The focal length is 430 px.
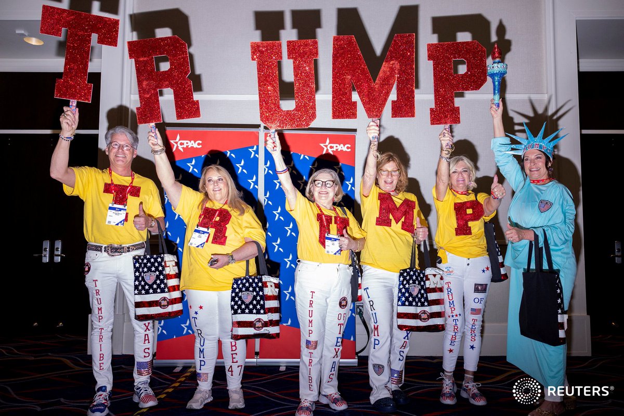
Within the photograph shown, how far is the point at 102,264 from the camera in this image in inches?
110

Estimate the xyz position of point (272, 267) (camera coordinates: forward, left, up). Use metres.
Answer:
(3.98, 0.37, -0.55)

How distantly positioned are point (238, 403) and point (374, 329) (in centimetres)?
103

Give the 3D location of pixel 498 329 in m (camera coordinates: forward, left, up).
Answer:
(4.29, -1.88, -1.23)

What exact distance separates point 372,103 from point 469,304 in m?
1.63

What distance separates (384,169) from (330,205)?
46 centimetres

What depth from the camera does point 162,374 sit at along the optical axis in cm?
363

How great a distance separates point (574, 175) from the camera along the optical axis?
435 centimetres

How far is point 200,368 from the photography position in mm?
2832

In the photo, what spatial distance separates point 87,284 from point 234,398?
123cm

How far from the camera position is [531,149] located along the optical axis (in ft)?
9.50

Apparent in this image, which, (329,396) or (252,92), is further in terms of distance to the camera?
(252,92)

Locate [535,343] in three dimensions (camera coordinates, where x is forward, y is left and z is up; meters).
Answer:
(2.76, -1.45, -0.88)

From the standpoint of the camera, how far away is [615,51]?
5.10m

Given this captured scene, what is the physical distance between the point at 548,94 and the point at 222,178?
357 cm

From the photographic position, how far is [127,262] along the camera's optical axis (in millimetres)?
2844

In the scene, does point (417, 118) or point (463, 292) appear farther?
point (417, 118)

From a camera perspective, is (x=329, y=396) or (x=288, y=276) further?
(x=288, y=276)

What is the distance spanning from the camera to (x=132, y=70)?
441cm

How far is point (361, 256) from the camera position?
9.84 feet

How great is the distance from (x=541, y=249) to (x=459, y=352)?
194cm
